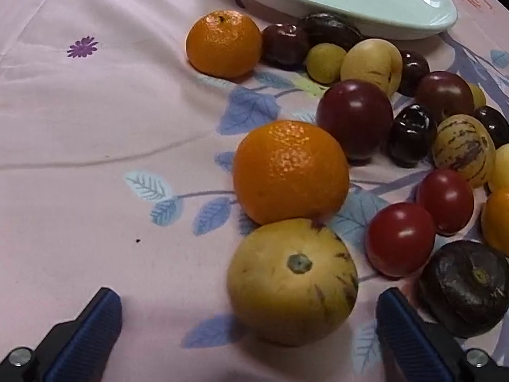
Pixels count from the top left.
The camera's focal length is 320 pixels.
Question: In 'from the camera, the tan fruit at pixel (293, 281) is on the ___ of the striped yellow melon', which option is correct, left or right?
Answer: Left

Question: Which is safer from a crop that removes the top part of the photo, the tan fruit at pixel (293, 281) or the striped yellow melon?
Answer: The tan fruit

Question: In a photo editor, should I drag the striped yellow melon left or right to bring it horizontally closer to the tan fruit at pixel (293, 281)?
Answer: Left

